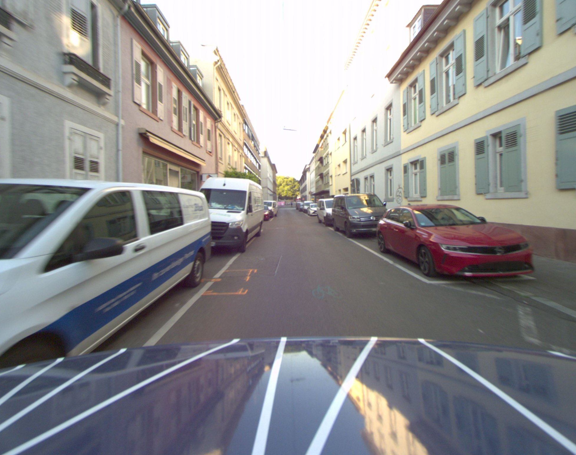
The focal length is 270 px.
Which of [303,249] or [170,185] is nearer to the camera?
[303,249]

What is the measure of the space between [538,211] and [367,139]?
14966 mm

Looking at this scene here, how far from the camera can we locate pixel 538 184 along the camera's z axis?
6.58 metres

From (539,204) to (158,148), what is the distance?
1201cm

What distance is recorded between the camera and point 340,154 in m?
29.5

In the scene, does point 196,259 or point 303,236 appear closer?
point 196,259

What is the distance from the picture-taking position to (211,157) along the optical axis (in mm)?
18528

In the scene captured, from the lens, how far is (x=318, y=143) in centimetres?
4795

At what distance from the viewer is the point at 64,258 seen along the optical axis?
2104 millimetres

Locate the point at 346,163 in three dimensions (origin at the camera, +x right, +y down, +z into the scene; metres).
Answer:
(6.32, -6.94, 28.45)

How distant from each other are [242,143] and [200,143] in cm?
1641

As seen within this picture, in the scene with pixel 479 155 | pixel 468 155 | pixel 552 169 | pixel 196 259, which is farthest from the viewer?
pixel 468 155

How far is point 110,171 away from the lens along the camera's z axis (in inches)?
314

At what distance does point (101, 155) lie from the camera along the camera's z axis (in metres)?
7.52

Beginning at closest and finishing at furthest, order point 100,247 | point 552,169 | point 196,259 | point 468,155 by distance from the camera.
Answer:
point 100,247 → point 196,259 → point 552,169 → point 468,155

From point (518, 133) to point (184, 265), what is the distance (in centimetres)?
879

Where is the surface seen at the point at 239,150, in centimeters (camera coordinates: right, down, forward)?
(-538, -854, 2886)

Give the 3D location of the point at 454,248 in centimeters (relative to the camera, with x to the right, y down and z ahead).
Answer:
(308, 38, 504)

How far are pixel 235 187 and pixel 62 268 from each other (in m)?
7.49

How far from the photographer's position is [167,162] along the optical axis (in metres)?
11.7

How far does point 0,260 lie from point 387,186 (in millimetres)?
17119

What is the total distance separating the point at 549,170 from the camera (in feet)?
20.6
